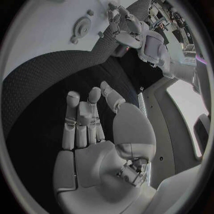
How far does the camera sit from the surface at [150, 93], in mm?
about 2317 millimeters

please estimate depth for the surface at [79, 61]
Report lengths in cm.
about 28.2 centimeters

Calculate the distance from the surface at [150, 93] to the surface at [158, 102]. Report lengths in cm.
about 61.5 centimeters

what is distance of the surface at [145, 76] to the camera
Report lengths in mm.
about 2395 millimeters

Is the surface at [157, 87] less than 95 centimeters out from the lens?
no

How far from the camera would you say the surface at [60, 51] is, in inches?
about 5.1 inches

